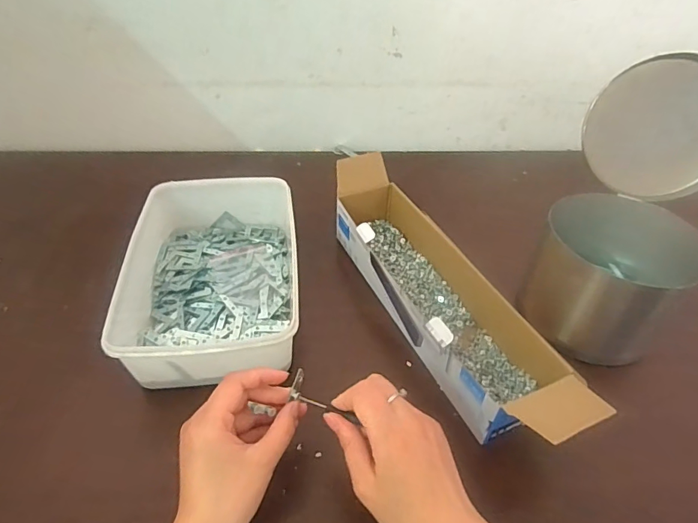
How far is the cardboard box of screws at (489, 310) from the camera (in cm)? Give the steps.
Edges: (336, 162), (582, 431)
Actual size ~ 39.9 cm
Size in pixels = sqrt((582 - 336)**2 + (431 - 162)**2) = 365 px
Focal length ~ 450 px
Depth = focal length * actual size / size in pixels = 450 * 39.9 / 365 = 49.2 cm
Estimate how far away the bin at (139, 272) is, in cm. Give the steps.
Edges: (202, 178), (202, 385)
Actual size ~ 23.8 cm
Size in pixels = 385 - 178 = 207 px
Depth = focal length * actual size / size in pixels = 450 * 23.8 / 207 = 51.7 cm
